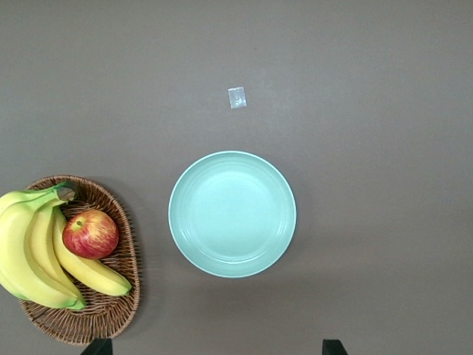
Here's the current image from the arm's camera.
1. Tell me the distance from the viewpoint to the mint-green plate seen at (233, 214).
Maybe 56.6 centimetres.
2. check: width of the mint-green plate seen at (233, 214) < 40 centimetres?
yes
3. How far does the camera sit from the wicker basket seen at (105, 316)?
Maybe 59.5 centimetres.
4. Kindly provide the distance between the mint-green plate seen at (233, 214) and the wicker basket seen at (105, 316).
About 27.9 centimetres apart.
